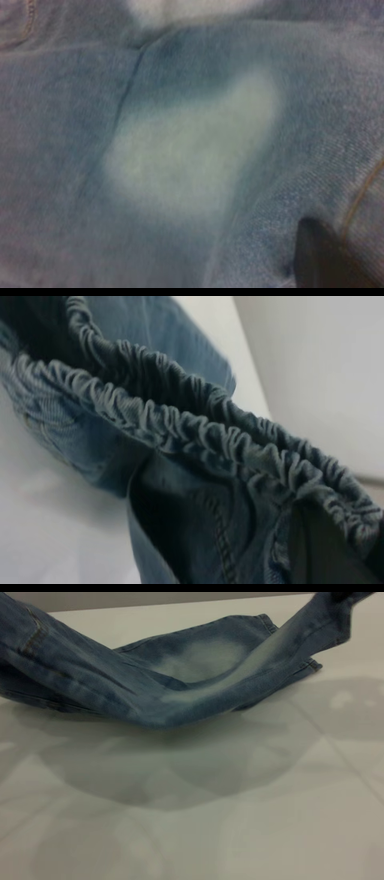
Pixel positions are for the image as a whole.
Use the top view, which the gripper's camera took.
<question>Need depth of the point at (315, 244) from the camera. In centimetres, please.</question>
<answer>10.5</answer>
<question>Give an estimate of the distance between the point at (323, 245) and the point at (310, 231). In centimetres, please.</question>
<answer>0.8</answer>
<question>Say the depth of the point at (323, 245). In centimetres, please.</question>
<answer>10.5</answer>
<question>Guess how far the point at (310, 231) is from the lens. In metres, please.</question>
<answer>0.113</answer>
